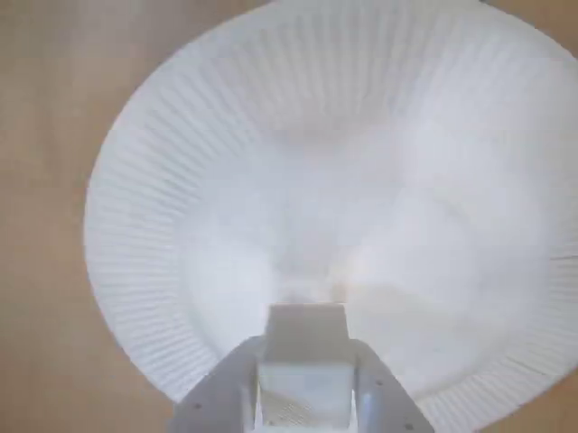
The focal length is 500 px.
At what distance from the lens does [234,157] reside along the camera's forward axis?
0.441 feet

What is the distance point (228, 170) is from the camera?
0.447 ft

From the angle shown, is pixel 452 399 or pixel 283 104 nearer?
pixel 283 104

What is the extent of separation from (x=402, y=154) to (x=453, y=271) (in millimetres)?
45

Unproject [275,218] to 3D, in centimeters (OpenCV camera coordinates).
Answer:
(-1.4, 0.1, 14.4)

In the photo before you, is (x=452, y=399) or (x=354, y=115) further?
(x=452, y=399)

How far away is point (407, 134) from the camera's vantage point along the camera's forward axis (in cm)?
13.3

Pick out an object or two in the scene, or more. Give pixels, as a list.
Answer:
- plate (181, 180)

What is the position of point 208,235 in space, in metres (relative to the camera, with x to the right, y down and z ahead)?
(-0.035, 0.007, 0.146)

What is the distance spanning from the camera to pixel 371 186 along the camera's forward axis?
0.462 ft

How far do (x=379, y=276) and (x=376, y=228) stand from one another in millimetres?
17

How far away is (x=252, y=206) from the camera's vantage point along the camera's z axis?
0.142m

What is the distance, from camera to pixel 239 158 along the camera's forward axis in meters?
0.135

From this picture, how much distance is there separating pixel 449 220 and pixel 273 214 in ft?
0.173

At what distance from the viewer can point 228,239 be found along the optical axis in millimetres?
147

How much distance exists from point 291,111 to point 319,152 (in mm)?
15

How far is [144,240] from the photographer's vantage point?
0.465 feet
